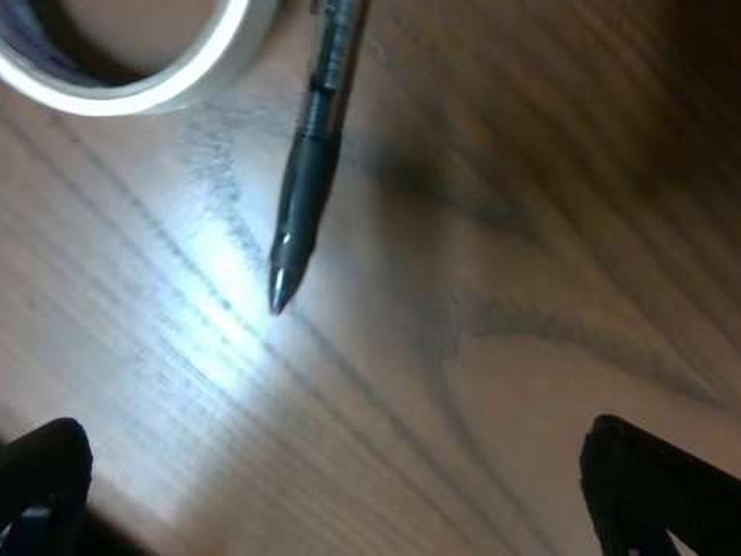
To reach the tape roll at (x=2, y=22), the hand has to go left.
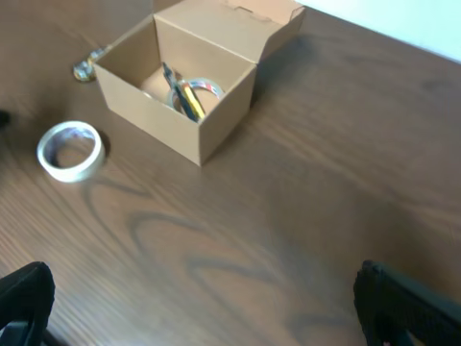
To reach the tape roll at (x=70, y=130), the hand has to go left.
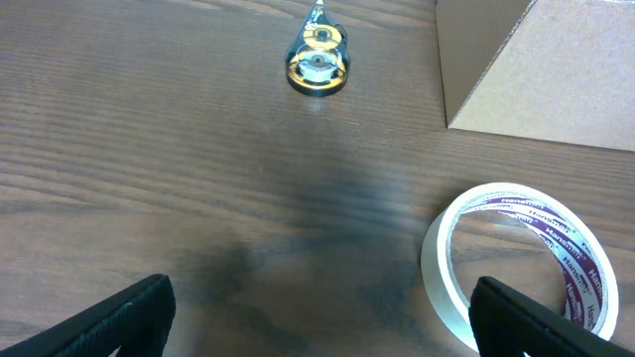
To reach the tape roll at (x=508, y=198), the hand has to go right.
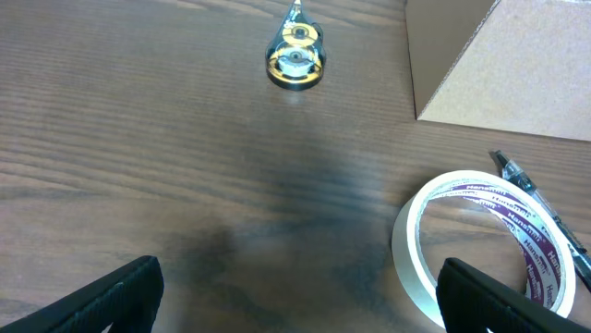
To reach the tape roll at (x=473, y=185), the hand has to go right.
